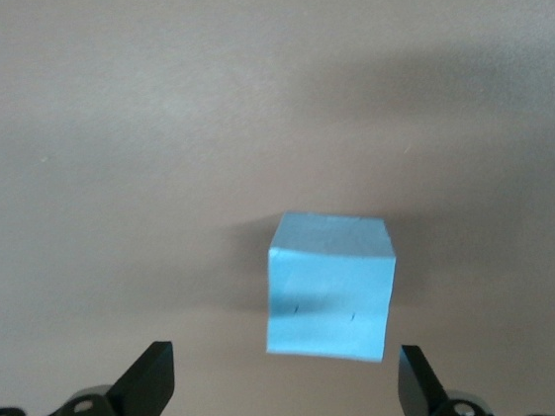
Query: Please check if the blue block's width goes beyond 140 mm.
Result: No
